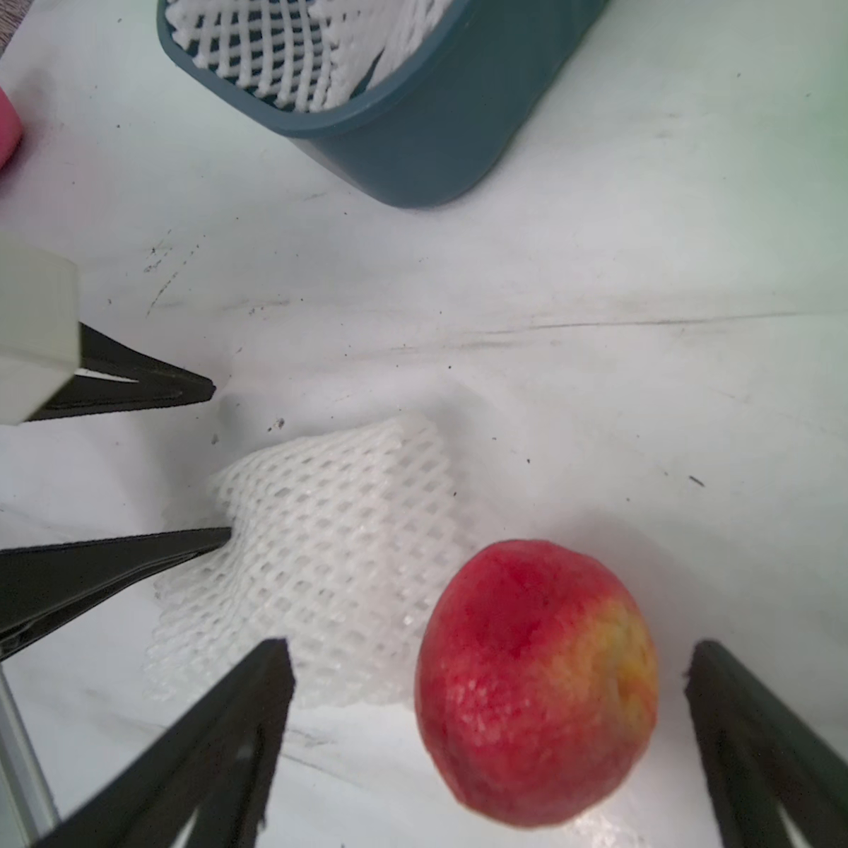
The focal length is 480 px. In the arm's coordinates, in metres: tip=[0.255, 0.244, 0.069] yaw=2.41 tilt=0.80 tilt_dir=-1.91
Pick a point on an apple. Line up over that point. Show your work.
Apple: pixel (533, 683)
Spot straight below the gripper: (496, 675)
Error right in the image ≈ 0.008 m
Error up in the image ≈ -0.001 m
Image right, in the arm's axes = (cos(yaw), sin(yaw)) = (cos(2.41), sin(2.41)) = (-0.744, 0.668)
Image up, in the arm's axes = (-sin(yaw), cos(yaw)) = (-0.668, -0.744)
Move = error right × image right + error up × image up = 0.008 × (-0.744, 0.668) + (-0.001) × (-0.668, -0.744) = (-0.005, 0.006) m
Target = tip + move = (0.255, 0.244) + (-0.005, 0.006) = (0.250, 0.250) m
Distance to move = √((-0.005)² + 0.006²) = 0.008 m
Lined up already (within 0.02 m)? 0.008 < 0.02, so yes
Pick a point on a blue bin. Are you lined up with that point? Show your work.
Blue bin: pixel (428, 139)
Spot straight below the gripper: (496, 675)
Error right in the image ≈ -0.032 m
Error up in the image ≈ 0.148 m
Image right, in the arm's axes = (cos(yaw), sin(yaw)) = (cos(2.41), sin(2.41)) = (-0.744, 0.668)
Image up, in the arm's axes = (-sin(yaw), cos(yaw)) = (-0.668, -0.744)
Move = error right × image right + error up × image up = -0.032 × (-0.744, 0.668) + 0.148 × (-0.668, -0.744) = (-0.075, -0.131) m
Target = tip + move = (0.255, 0.244) + (-0.075, -0.131) = (0.180, 0.113) m
Distance to move = √((-0.075)² + (-0.131)²) = 0.151 m
Lined up (within 0.02 m)? 0.151 ≥ 0.02, so no
